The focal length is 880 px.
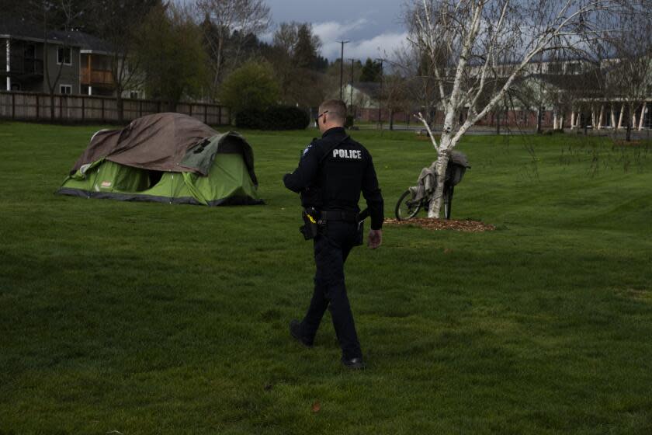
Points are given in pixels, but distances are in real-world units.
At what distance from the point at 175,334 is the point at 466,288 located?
3.81 meters

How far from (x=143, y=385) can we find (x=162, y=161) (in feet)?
44.7

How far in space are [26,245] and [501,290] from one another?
616 centimetres

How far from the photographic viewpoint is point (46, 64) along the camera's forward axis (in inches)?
2298

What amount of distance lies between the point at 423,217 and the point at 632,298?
794 cm

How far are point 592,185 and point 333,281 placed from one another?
22214 millimetres

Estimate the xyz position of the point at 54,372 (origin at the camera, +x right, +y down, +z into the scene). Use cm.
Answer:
(-189, 108, 614)

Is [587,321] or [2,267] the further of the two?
[2,267]

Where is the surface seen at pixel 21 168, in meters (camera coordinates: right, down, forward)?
(-9.05, -1.44, 26.17)

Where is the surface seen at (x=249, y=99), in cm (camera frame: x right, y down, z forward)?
(-558, -858, 6425)

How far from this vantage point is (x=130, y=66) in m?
64.9

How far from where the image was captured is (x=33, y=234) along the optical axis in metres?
12.7

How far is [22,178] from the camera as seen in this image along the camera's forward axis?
23.4 meters

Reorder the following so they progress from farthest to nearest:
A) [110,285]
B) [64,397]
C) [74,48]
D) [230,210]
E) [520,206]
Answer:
[74,48]
[520,206]
[230,210]
[110,285]
[64,397]

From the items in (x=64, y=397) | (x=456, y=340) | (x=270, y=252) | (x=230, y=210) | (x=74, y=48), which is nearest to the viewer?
(x=64, y=397)

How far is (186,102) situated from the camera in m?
65.5

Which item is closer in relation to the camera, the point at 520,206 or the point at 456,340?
the point at 456,340

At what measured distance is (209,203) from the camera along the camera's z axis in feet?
60.2

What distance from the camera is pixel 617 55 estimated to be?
46.1 feet

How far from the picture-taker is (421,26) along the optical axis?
1664 centimetres

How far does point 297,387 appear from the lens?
5.95 meters

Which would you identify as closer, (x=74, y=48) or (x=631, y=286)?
(x=631, y=286)

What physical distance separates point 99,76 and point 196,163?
55.8 metres
